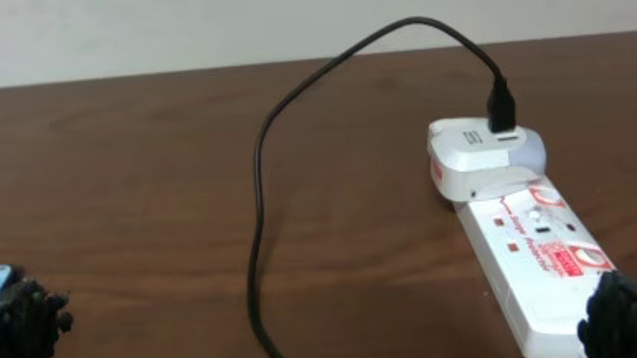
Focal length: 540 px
Which of the spot at (360, 37) and the spot at (368, 233) is the camera farther from?
=> the spot at (360, 37)
So how far away from us is the spot at (15, 89) in this picture, in cm? No need to be exact.
=> about 61 centimeters
Depth of the spot at (221, 220) from the viewer, in cm? No need to be exact.
=> about 39 centimeters
Estimate the camera's range to the spot at (588, 175). Report lengths in cm. No need to be exact.
=> about 39 centimeters
Tell me how far into the scene the spot at (489, 211) sits, measured from the camera. Report lengths in cm. No need to be exact.
=> about 33 centimeters
What's the depth to the spot at (622, 243), in cm? No need to be exact.
=> about 33 centimeters
